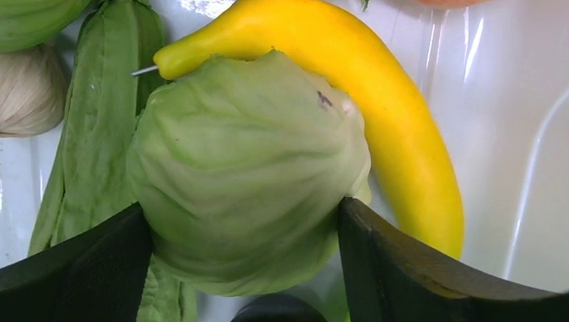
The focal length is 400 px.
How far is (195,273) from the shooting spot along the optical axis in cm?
13.1

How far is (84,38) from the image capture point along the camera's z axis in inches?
6.31

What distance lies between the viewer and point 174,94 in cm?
12.8

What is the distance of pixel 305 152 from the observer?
12.5 centimetres

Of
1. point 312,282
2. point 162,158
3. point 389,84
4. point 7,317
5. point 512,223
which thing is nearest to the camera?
point 7,317

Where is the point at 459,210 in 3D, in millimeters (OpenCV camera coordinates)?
(81, 23, 187)

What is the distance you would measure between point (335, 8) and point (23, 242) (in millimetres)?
206

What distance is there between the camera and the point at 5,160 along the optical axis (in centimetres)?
20.3

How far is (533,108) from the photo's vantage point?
177mm

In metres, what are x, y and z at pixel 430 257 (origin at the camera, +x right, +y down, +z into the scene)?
(0.033, 0.022, 0.091)

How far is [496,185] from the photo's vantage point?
195 millimetres

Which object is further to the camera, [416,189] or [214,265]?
[416,189]

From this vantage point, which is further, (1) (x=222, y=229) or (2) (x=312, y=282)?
(2) (x=312, y=282)

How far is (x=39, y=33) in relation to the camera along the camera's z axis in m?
0.14

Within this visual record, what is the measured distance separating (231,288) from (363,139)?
69 mm

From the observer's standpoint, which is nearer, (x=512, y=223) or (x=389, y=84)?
(x=389, y=84)

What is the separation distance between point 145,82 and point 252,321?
0.12 meters

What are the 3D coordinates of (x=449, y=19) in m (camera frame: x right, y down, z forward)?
(0.078, -0.067, 0.192)

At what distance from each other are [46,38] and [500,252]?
8.56 inches

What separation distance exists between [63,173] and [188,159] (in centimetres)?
7.7

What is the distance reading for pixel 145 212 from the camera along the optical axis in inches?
4.98

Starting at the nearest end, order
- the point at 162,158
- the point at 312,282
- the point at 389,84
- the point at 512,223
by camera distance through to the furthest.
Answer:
the point at 162,158 → the point at 389,84 → the point at 512,223 → the point at 312,282

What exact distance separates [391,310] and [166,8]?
0.17 meters
